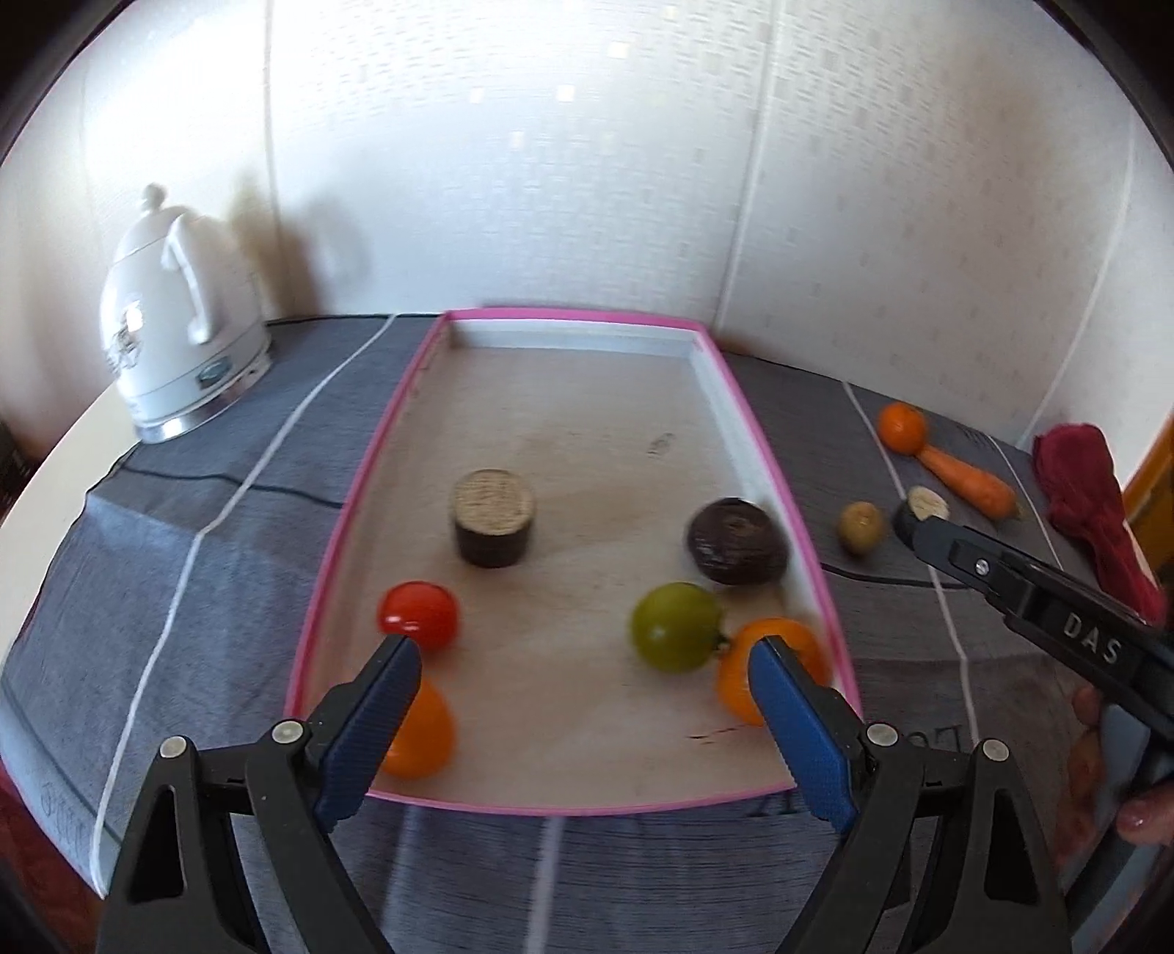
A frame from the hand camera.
1. Would shifting the cut eggplant stub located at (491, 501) to the left, in the camera's view, reduce its clearance from the carrot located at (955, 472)?
no
2. Where would you grab the carrot, its right or left side, to pull it out toward the nearest side edge of the image?
right
